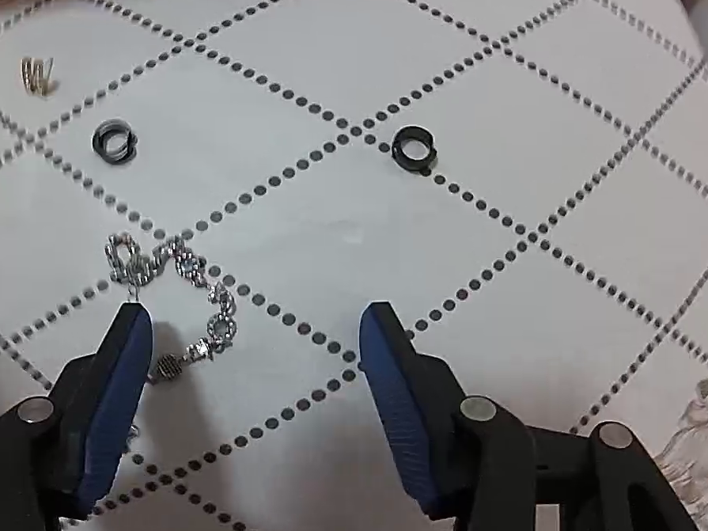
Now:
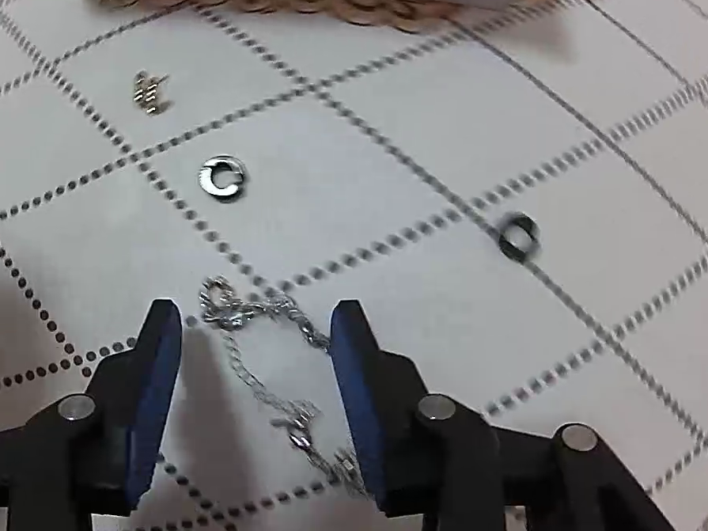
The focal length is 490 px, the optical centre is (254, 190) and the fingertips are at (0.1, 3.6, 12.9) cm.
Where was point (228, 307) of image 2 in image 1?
[135, 264]
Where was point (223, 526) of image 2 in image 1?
[189, 498]
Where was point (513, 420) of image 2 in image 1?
[441, 332]
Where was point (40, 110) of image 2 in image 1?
out of view
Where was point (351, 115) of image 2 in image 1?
[229, 61]
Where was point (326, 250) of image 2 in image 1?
[223, 193]
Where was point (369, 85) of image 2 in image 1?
[244, 31]
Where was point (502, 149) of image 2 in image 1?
[387, 69]
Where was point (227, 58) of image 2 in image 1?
[106, 31]
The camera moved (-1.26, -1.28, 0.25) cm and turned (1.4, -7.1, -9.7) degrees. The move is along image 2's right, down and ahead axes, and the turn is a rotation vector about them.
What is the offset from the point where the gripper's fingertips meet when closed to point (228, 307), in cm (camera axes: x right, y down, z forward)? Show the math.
Match in image 1: (135, 264)
Lens distortion: small
Corrected for the turn = (135, 264) rotated by (-1.4, 7.1, 9.7) degrees = (186, 259)
Disparity in y = 259 − 307 = -48 px
Pixels from centre = 259 − 190 = 69 px
Depth = (focal length × move down − pixels from centre × move ahead) ÷ disparity = (490 × (-1.28) − 69 × 0.25) ÷ (-48) = (-627.2 − 17.25) ÷ (-48) = -644.45 ÷ (-48) = 13.4 cm
Right of the camera = (x − centre x) × depth ÷ focal length = (228 − 254) × 13.4 ÷ 490 = -0.7 cm
Down from the camera = (y − centre y) × depth ÷ focal length = (307 − 190) × 13.4 ÷ 490 = 3.2 cm
From the fingertips = (right, down, depth) − fingertips = (-0.7, 3.2, 13.4) − (0.1, 3.6, 12.9) = (-0.8, -0.4, 0.5) cm
Between the fingers? maybe
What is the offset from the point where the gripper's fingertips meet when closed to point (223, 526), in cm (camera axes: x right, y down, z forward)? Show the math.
Match in image 1: (189, 498)
Lens distortion: too large to triangulate
Estimated depth ≈ 11.3 cm
Right of the camera ≈ -0.9 cm
Down from the camera ≈ 9.4 cm
From the fingertips = (right, down, depth) − fingertips = (-0.9, 9.4, 11.3) − (0.1, 3.6, 12.9) = (-1.0, 5.8, -1.6) cm
Between the fingers? no
